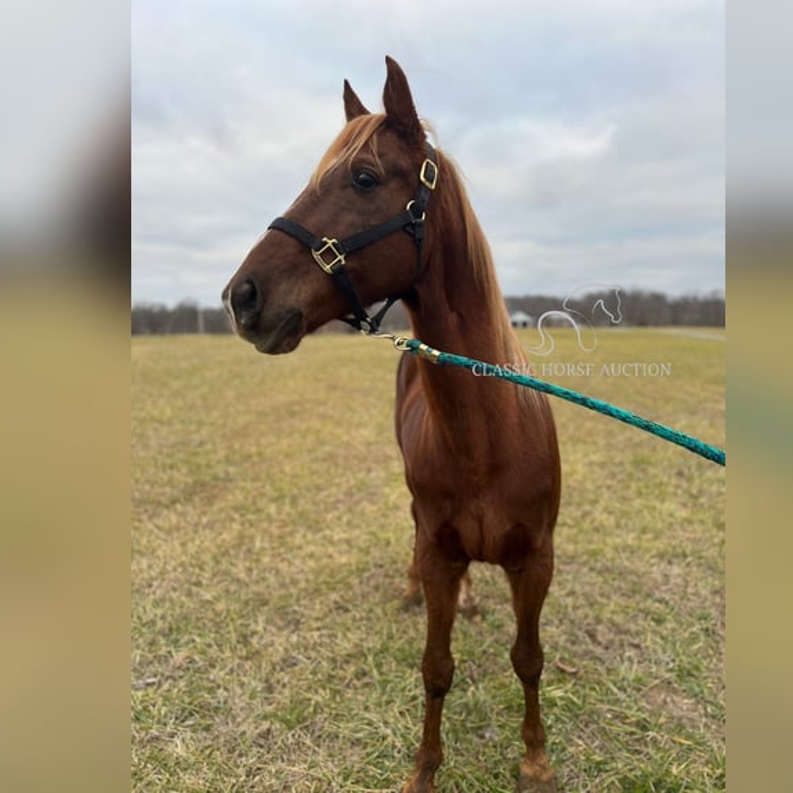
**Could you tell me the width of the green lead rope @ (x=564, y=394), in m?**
It's about 0.021 m across.

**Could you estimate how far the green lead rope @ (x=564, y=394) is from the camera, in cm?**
Roughly 143.2 cm from the viewpoint.

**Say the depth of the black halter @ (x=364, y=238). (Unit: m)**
About 1.423 m.

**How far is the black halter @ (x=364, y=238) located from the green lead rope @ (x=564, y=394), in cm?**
The distance is about 56.6 cm.

